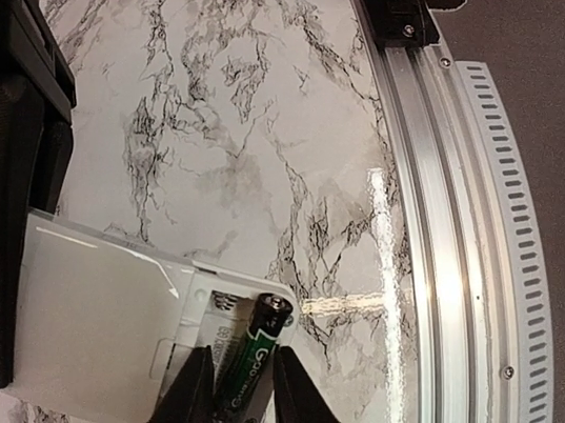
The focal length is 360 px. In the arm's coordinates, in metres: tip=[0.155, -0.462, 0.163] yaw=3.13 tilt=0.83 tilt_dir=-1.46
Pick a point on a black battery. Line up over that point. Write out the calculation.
Black battery: pixel (254, 349)
Going straight down, the gripper lands at: (242, 362)
Gap right in the picture: about 0.004 m
Gap up in the picture: about 0.004 m
Picture right, in the arm's axes = (cos(yaw), sin(yaw)) = (cos(3.13), sin(3.13)) = (-1.000, 0.012)
Picture up, in the arm's axes = (-sin(yaw), cos(yaw)) = (-0.012, -1.000)
Move = gap right * picture right + gap up * picture up = 0.004 * (-1.000, 0.012) + 0.004 * (-0.012, -1.000) = (-0.004, -0.004) m
Target = tip + move = (0.155, -0.462) + (-0.004, -0.004) = (0.151, -0.466) m
Distance to move = sqrt((-0.004)^2 + (-0.004)^2) = 0.006 m
Lined up to begin with (within 0.02 m)? 0.006 < 0.02, so yes
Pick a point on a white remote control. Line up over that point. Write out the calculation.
White remote control: pixel (96, 318)
Going straight down, the gripper lands at: (242, 362)
Gap right in the picture: about -0.034 m
Gap up in the picture: about 0.012 m
Picture right, in the arm's axes = (cos(yaw), sin(yaw)) = (cos(3.13), sin(3.13)) = (-1.000, 0.012)
Picture up, in the arm's axes = (-sin(yaw), cos(yaw)) = (-0.012, -1.000)
Move = gap right * picture right + gap up * picture up = -0.034 * (-1.000, 0.012) + 0.012 * (-0.012, -1.000) = (0.034, -0.012) m
Target = tip + move = (0.155, -0.462) + (0.034, -0.012) = (0.189, -0.474) m
Distance to move = sqrt(0.034^2 + (-0.012)^2) = 0.036 m
Lined up to begin with (within 0.02 m)? 0.036 >= 0.02, so no
